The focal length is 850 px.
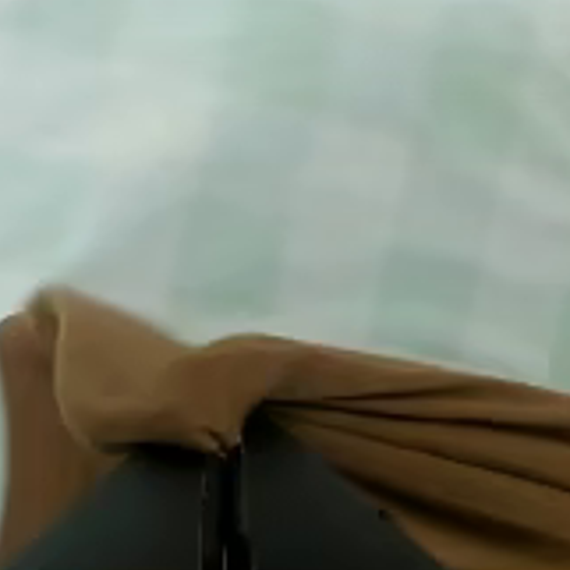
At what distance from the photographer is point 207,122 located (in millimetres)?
307

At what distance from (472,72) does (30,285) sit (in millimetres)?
183

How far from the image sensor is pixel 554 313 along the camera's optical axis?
13.31 inches

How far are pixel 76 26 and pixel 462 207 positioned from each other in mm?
157

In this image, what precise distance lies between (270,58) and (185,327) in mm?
103

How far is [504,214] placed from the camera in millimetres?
333

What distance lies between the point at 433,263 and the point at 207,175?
9.2 centimetres

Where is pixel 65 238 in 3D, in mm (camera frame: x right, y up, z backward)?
(-77, 16, -297)

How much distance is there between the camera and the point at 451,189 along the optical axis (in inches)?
12.91

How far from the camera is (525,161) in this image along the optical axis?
1.097ft

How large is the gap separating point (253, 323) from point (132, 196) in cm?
6.3

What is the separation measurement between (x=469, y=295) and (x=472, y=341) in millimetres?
18

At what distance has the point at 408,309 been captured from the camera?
1.067 ft

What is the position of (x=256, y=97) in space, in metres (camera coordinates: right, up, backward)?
(-0.010, 0.069, -0.311)

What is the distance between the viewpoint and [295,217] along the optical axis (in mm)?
315

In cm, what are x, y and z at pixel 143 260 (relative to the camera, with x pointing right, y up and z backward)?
(-5.1, 0.9, -30.3)

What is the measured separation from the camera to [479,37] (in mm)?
331

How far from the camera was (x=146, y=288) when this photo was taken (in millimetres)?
303
